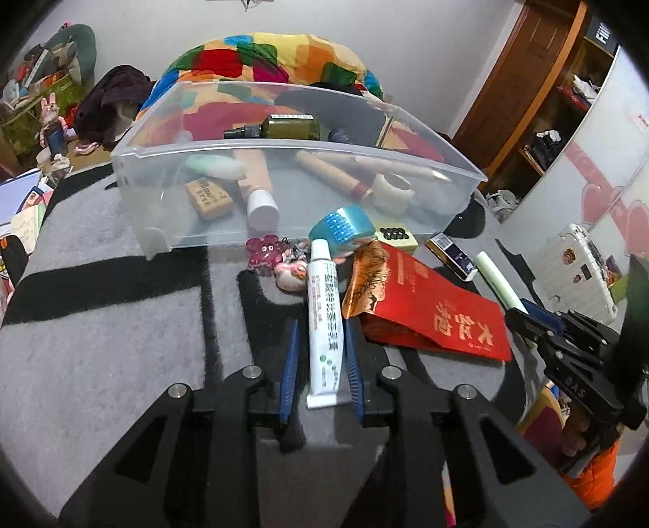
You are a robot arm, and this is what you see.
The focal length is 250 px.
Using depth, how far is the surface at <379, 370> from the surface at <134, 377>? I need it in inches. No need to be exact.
It's about 5 in.

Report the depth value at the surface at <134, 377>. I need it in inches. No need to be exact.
Its depth is about 3 in.

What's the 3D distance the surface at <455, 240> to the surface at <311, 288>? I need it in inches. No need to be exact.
Roughly 7 in.

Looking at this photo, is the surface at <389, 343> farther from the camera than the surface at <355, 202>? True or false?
False.

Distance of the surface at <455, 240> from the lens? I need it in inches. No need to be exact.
9 in, roughly.

